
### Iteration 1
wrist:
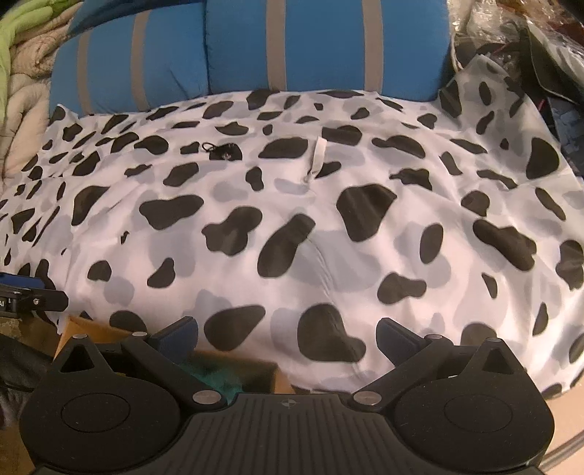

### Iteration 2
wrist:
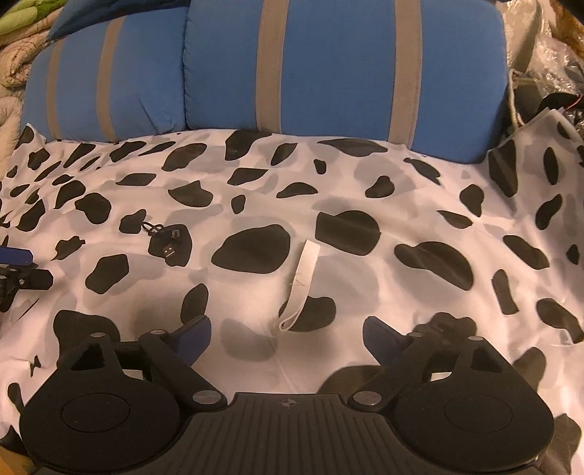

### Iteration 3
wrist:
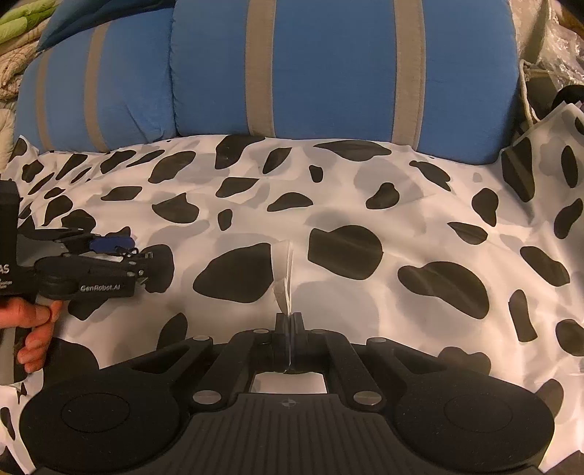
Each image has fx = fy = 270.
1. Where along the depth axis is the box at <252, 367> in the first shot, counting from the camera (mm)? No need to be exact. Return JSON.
{"result_mm": 215}
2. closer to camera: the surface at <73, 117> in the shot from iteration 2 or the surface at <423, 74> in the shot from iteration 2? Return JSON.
{"result": "surface at <423, 74> in the shot from iteration 2"}

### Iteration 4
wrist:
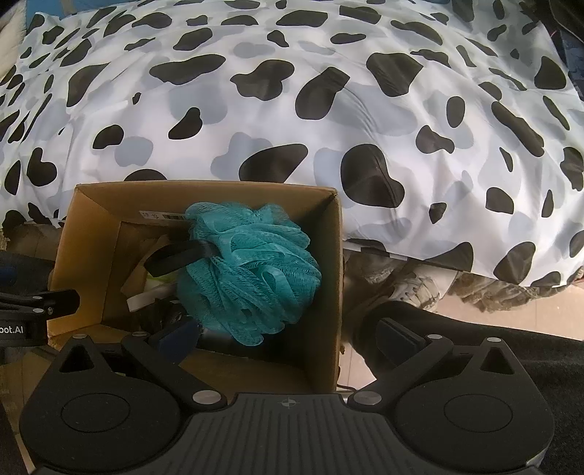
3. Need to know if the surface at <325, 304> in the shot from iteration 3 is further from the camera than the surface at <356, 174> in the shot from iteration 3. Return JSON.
{"result": false}
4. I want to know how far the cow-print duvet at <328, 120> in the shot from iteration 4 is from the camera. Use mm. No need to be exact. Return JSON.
{"result_mm": 245}
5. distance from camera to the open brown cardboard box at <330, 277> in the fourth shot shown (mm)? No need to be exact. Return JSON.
{"result_mm": 193}
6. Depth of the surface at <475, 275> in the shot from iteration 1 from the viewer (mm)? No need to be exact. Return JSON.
{"result_mm": 250}
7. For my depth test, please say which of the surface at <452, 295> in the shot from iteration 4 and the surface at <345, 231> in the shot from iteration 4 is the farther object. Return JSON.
{"result": "surface at <452, 295> in the shot from iteration 4"}
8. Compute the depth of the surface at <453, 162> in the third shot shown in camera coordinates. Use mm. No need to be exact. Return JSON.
{"result_mm": 340}
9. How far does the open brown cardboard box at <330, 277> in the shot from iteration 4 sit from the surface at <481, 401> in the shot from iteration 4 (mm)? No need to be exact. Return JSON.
{"result_mm": 149}
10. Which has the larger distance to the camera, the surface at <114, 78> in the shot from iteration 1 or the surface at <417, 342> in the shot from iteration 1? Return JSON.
{"result": "surface at <114, 78> in the shot from iteration 1"}
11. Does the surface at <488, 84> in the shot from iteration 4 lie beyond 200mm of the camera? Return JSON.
{"result": true}
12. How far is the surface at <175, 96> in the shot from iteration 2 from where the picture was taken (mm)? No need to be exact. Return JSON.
{"result_mm": 445}
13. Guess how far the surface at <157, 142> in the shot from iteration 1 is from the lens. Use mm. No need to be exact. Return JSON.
{"result_mm": 466}
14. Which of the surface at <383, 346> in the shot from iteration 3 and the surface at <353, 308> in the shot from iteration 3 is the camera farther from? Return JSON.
{"result": "surface at <353, 308> in the shot from iteration 3"}
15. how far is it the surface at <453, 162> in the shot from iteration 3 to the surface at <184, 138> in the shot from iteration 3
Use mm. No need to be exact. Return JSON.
{"result_mm": 450}
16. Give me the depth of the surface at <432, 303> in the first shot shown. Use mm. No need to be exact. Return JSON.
{"result_mm": 246}
